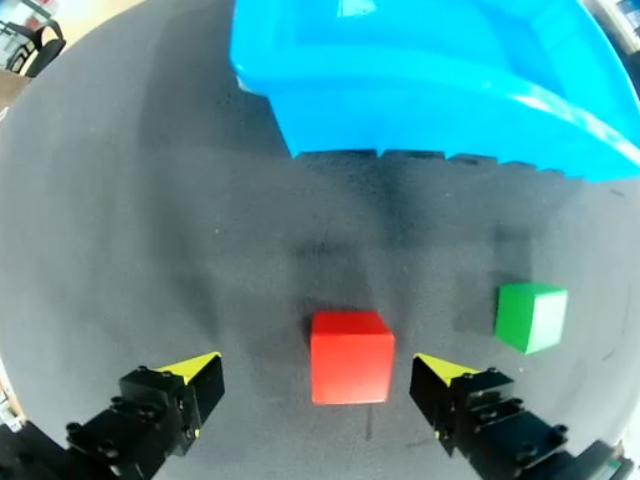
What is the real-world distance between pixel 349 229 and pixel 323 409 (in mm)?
89

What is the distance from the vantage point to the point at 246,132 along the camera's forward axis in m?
0.112

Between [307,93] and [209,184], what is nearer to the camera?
[307,93]

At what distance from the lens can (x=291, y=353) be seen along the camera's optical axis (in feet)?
0.363

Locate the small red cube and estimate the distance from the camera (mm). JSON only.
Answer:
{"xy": [351, 356], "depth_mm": 84}

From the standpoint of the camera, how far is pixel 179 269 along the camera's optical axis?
0.111 meters

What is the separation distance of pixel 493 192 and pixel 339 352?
10.8 cm

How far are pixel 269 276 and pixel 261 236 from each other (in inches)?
0.69

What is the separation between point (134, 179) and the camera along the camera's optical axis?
4.37 inches

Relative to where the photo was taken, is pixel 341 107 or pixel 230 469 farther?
pixel 230 469

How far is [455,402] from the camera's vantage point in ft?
0.193

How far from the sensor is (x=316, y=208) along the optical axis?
0.365ft

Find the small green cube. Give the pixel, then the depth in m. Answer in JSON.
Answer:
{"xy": [528, 316], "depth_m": 0.088}

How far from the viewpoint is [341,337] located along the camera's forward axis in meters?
0.084

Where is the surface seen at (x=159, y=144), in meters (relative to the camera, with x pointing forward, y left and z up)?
(0.111, 0.083, 0.051)

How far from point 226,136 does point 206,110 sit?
0.021m

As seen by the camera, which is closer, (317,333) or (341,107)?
(341,107)

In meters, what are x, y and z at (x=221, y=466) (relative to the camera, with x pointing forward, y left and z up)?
(0.108, 0.062, -0.140)

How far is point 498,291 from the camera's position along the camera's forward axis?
11.2 centimetres
